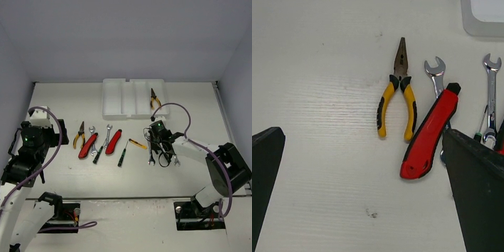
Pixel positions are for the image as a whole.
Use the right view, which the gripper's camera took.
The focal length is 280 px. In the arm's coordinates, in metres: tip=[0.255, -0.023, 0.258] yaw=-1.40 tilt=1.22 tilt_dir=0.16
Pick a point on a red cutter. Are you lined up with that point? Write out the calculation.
Red cutter: pixel (430, 134)
Spot straight below the gripper: (363, 175)
Offset right in the image ≈ 0.089 m
Offset up in the image ≈ 0.052 m
Image right, in the arm's axes = (cos(yaw), sin(yaw)) = (cos(-1.40), sin(-1.40)) = (0.170, -0.985)
Image up, in the arm's axes = (-sin(yaw), cos(yaw)) = (0.985, 0.170)
Move = offset right · image right + offset up · image up = 0.089 · (0.170, -0.985) + 0.052 · (0.985, 0.170) = (0.066, -0.079) m
Target = tip + move = (0.255, -0.023) + (0.066, -0.079) = (0.321, -0.102) m
Length of the move = √(0.066² + (-0.079)²) = 0.103 m
Lined up (within 0.02 m)? 0.103 ≥ 0.02, so no
